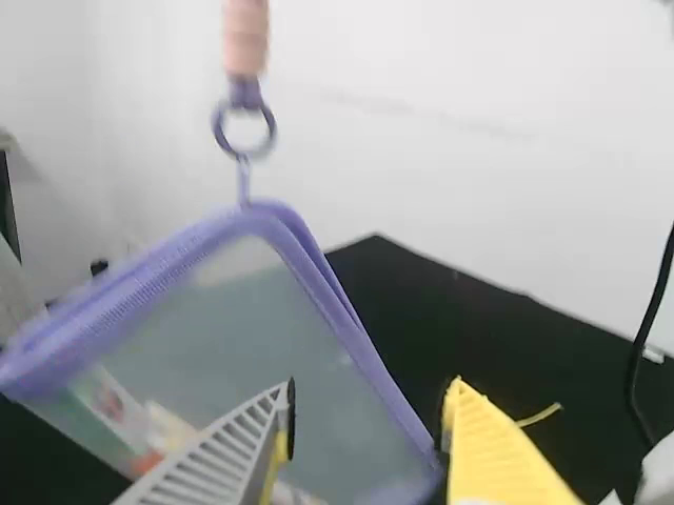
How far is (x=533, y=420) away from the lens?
44.3cm

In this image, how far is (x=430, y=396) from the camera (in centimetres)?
47.7

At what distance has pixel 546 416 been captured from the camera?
0.45 m

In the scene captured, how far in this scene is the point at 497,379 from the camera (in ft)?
1.63

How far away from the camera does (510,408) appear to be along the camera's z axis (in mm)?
456

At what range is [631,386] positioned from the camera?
47.7 cm

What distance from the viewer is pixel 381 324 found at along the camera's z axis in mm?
600

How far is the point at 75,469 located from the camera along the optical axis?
0.39m
